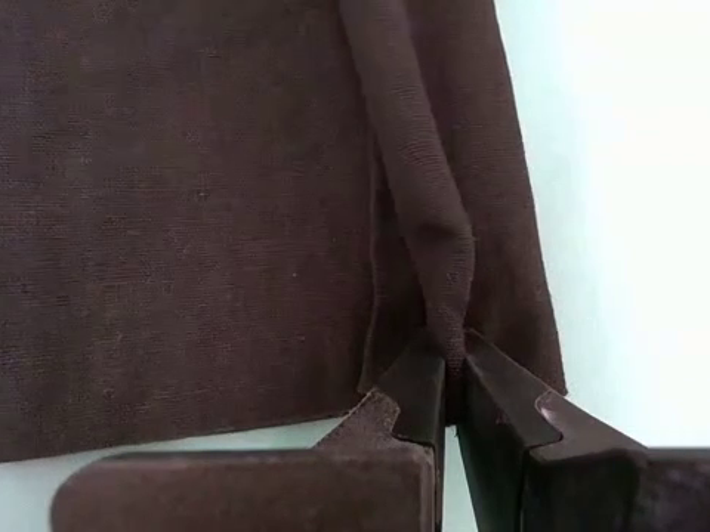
**What is the direct line distance between the surface at (534, 27) and the surface at (590, 126)?**
It's about 1.2 in.

**What is the direct line distance between the surface at (278, 318) and the surface at (25, 352)?**
It's about 2.2 in.

**What is the direct line distance between the surface at (617, 257) and the surface at (395, 28)?**
It's about 3.2 in.

**Please report the distance between the lens and the surface at (534, 27).**
Looks like 4.9 in.

**depth of the surface at (395, 28)**
It's about 4.7 in away.

**How far is the surface at (25, 352) from where the picture was taken?**
Roughly 4.4 in from the viewpoint.

**How far away does the surface at (590, 126) sit from the point where this was shot?**
Roughly 4.9 in.

**how far away is the surface at (635, 70) from the camera in this shot**
I'd say 5.0 in.

